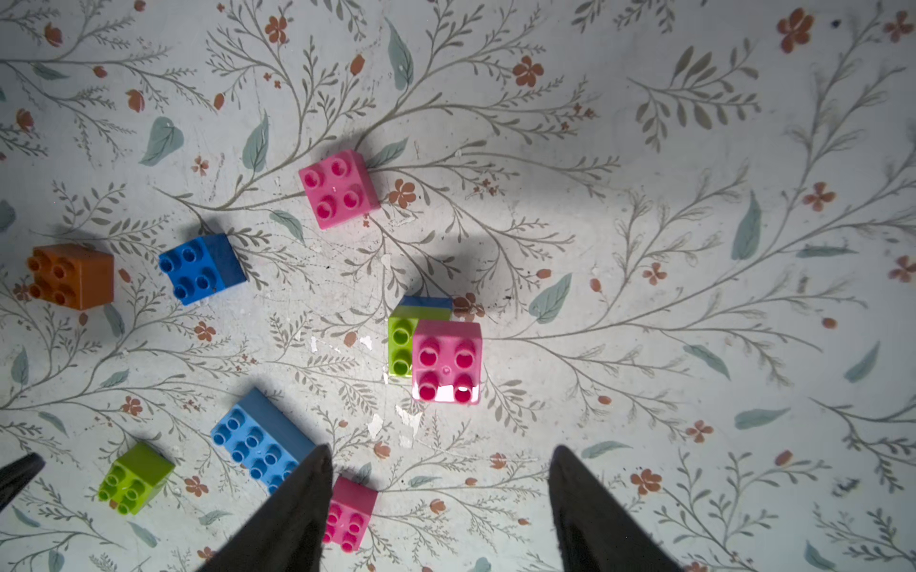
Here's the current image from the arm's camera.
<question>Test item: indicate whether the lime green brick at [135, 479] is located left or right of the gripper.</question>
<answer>Left</answer>
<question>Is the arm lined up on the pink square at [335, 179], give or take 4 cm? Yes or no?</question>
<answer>No</answer>
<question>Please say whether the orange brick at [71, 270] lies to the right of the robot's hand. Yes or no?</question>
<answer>No</answer>
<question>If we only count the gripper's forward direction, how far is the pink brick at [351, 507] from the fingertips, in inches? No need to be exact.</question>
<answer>3 in</answer>
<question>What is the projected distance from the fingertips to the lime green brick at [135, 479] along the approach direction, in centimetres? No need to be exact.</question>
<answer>8 cm</answer>
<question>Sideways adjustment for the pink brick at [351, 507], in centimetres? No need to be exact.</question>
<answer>6 cm left</answer>
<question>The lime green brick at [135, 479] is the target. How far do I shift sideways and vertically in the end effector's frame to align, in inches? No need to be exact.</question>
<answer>9 in left / 5 in down</answer>
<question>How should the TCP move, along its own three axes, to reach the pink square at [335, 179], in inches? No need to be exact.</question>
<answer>2 in left / 2 in up / 4 in forward</answer>
